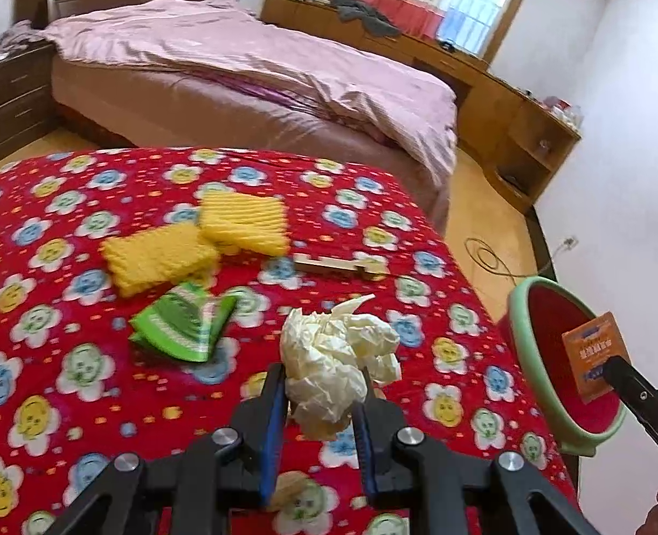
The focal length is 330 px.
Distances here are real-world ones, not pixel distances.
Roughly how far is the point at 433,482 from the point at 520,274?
184.8 centimetres

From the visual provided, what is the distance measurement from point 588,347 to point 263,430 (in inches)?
8.56

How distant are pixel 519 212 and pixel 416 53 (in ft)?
5.579

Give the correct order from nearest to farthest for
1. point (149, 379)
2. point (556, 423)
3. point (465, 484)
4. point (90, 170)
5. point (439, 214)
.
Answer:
point (465, 484) → point (149, 379) → point (556, 423) → point (90, 170) → point (439, 214)

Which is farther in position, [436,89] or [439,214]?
[436,89]

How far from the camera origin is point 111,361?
0.569 ft

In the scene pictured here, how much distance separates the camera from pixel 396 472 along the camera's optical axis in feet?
0.218

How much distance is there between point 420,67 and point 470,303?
3.037m

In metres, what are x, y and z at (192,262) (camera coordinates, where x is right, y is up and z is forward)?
(-0.099, 0.004, 0.227)

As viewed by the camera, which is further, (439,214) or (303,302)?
(439,214)

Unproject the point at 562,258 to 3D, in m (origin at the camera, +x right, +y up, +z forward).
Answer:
(1.283, 0.071, 1.497)

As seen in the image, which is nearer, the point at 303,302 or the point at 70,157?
the point at 303,302

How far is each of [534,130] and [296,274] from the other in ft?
9.031

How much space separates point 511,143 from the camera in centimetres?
230.4

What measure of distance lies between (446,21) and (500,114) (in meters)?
1.240

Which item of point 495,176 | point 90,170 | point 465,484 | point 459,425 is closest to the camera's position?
point 465,484

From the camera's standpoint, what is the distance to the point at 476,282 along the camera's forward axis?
1390 millimetres

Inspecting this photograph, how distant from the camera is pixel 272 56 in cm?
111.1

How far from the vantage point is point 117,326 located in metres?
0.190

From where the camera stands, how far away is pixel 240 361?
8.13 inches

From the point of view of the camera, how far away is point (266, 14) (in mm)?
2709

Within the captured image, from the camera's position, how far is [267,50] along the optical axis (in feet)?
3.894

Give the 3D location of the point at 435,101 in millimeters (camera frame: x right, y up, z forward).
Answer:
(475, 749, 1304)
